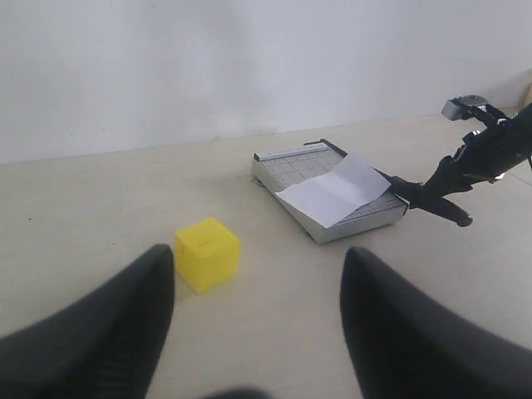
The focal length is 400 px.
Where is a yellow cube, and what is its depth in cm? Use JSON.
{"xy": [208, 248], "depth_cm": 49.7}
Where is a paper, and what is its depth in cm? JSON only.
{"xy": [327, 197], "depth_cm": 66.3}
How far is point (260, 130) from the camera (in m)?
0.91
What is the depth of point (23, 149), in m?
0.70
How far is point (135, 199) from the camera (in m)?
0.66
